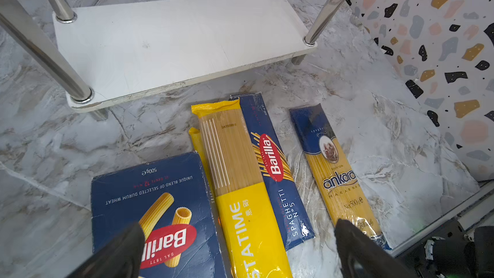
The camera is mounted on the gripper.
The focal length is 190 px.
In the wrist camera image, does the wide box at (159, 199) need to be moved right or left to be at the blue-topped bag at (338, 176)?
Right.
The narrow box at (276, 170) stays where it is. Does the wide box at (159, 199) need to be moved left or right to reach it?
Right.
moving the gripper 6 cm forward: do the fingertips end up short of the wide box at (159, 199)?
Yes.
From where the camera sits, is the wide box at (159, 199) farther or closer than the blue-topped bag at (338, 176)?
Closer.
